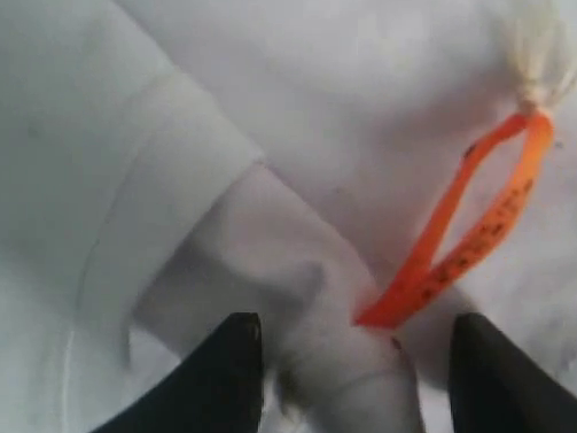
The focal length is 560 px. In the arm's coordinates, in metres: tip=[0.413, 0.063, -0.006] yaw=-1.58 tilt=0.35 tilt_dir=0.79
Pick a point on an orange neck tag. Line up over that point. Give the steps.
Orange neck tag: pixel (492, 227)
Spot straight below the gripper: (353, 349)
Gap right in the image ~ 0.028 m
Gap up in the image ~ 0.026 m
Image right, in the arm's axes = (cos(yaw), sin(yaw)) = (cos(-1.58), sin(-1.58)) = (-0.009, -1.000)
Image up, in the arm's axes = (-sin(yaw), cos(yaw)) = (1.000, -0.009)
Move = gap right * image right + gap up * image up = 0.028 * (-0.009, -1.000) + 0.026 * (1.000, -0.009) = (0.026, -0.028) m
New position = tip + move = (0.413, 0.063) + (0.026, -0.028) = (0.439, 0.035) m
Distance to move = sqrt(0.026**2 + (-0.028)**2) = 0.038 m
Lined up already (within 0.02 m)? 0.038 >= 0.02, so no
